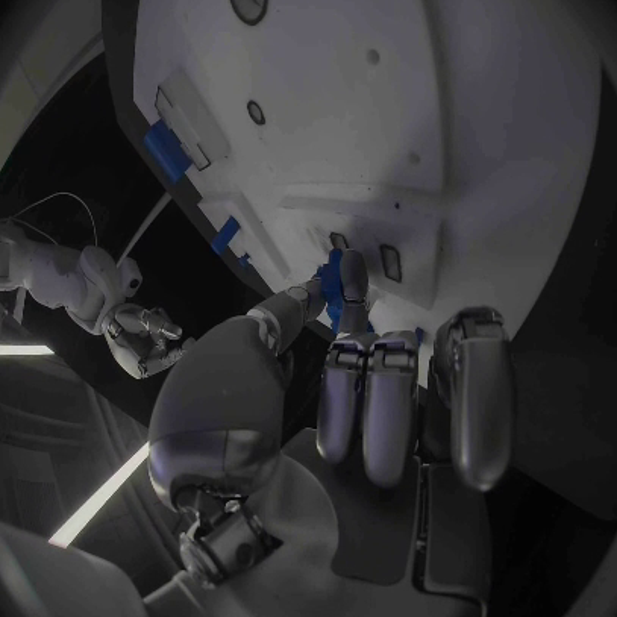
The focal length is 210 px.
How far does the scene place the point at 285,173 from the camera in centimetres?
11.7

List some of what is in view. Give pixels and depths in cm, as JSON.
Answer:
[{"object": "board", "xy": [446, 115], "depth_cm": 4.8}]

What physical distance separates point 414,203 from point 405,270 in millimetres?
33

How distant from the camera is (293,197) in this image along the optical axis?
0.143m

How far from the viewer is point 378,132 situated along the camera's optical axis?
0.064 meters

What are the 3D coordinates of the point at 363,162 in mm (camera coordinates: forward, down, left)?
(78, -49, -23)

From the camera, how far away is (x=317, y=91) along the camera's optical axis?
0.212 ft

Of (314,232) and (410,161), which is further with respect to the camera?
(314,232)

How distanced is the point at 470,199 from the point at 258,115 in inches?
4.21

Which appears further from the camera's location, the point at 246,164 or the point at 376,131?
the point at 246,164

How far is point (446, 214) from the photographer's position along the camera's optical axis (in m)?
0.076

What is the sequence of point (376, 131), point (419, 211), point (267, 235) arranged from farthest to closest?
point (267, 235)
point (419, 211)
point (376, 131)

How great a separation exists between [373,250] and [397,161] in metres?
0.053

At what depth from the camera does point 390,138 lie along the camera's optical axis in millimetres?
62

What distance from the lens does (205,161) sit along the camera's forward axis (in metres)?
0.136

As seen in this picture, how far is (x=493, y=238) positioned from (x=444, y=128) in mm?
43

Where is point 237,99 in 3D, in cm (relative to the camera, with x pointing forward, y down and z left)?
(9.1, -9.5, 4.1)

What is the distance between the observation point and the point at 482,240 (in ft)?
0.227
